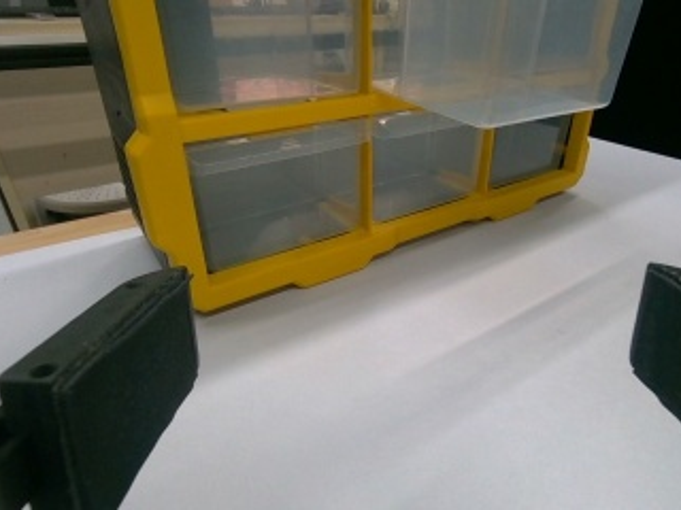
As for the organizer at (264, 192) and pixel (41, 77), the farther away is pixel (41, 77).
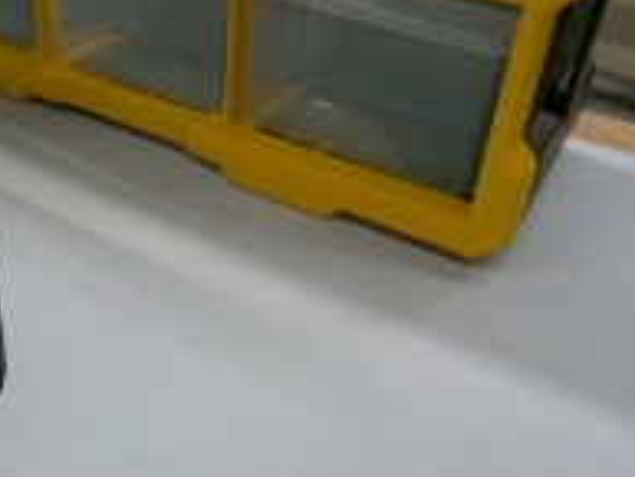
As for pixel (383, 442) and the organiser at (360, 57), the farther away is the organiser at (360, 57).
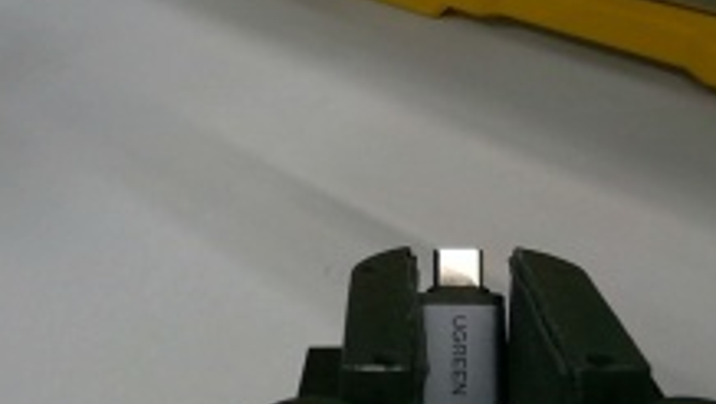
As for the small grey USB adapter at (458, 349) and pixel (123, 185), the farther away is pixel (123, 185).
